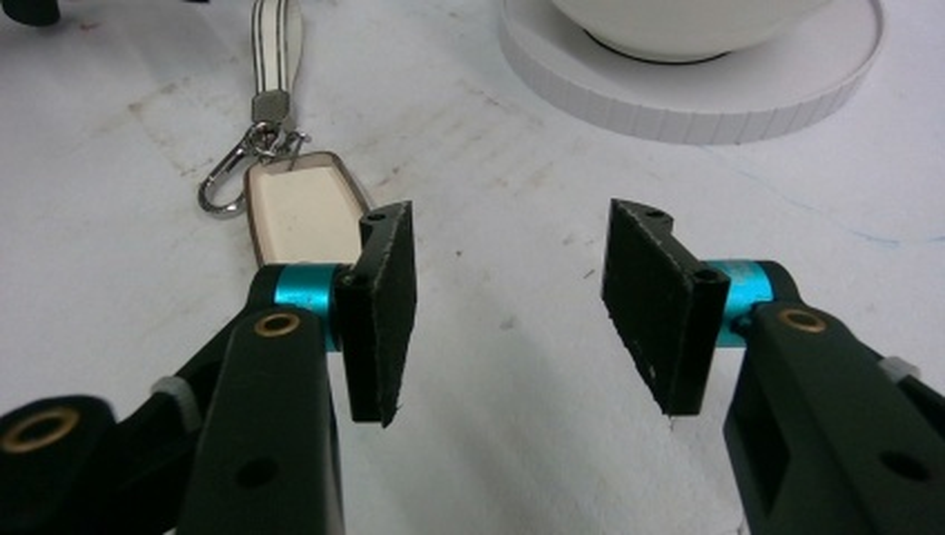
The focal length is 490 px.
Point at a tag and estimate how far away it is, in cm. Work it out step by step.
Pixel: (306, 203)
Endpoints: (248, 209), (367, 206)
Apparent size = sqrt((367 - 248)^2 + (209 - 206)^2) = 119 px
Physical size ≈ 4.4 cm
Depth = focal length * physical size / apparent size = 490 * 4.4 / 119 = 18.1 cm
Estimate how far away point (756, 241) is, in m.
0.163
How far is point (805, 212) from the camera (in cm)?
16.9
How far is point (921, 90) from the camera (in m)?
0.198
